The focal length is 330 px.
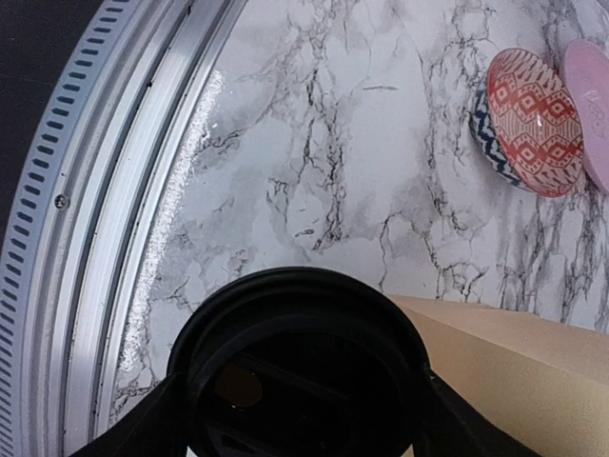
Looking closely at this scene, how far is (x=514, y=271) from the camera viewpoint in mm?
242

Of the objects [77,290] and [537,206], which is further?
[537,206]

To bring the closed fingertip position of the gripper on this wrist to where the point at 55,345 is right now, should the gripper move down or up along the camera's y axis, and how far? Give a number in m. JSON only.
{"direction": "down", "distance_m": 0.039}

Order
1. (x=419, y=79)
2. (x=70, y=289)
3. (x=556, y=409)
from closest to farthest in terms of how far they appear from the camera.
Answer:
(x=556, y=409)
(x=70, y=289)
(x=419, y=79)

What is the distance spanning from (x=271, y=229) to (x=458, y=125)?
172 millimetres

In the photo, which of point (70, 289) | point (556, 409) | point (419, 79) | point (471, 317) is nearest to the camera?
point (556, 409)

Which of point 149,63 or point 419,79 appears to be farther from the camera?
point 419,79

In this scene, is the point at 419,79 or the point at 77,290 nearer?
the point at 77,290

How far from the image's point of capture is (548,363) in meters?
0.07

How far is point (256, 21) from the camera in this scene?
0.718ft

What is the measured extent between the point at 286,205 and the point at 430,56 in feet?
0.58

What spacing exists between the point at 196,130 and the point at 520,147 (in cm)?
26.4

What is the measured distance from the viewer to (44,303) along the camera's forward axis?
0.634 feet

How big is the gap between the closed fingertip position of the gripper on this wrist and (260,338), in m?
0.03

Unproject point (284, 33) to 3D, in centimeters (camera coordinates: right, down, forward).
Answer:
(-0.9, -14.7, 22.1)

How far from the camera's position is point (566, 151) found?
207 millimetres

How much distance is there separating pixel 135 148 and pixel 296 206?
12.0 cm

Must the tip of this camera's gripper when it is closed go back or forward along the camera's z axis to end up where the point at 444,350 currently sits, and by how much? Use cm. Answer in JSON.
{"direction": "forward", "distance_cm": 2.7}

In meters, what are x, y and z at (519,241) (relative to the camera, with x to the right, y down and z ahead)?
(0.195, 0.013, 0.243)

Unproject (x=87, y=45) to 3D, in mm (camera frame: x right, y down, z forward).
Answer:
(-172, -148, 202)

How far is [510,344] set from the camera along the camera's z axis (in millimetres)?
94

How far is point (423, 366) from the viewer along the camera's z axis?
0.09 metres

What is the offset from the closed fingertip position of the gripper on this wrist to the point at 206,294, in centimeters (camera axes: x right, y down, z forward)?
(-6.0, -0.7, 11.4)

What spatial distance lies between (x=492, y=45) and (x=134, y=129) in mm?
329

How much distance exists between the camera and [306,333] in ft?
0.28

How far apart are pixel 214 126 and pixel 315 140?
70 millimetres

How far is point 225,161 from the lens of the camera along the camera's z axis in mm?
213
